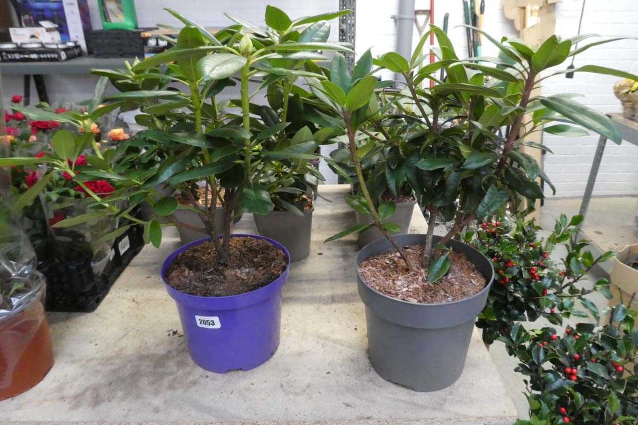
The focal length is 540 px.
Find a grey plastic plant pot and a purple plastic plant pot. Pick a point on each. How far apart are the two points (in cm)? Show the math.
Grey plastic plant pot: at (420, 325), depth ~ 88.4 cm
Purple plastic plant pot: at (230, 320), depth ~ 93.5 cm
Offset in the image plane ~ 31.9 cm
Depth offset = 93.5 - 88.4 = 5.1 cm
Straight-line distance = sqrt(offset in the image plane**2 + depth offset**2) = sqrt(31.9**2 + 5.1**2) = 32.3 cm
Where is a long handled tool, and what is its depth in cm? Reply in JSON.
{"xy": [445, 31], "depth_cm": 251.0}
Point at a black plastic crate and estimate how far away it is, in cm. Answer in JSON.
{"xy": [83, 280], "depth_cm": 111.2}
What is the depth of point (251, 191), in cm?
86.0
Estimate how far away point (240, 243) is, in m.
1.10
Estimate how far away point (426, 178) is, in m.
0.93
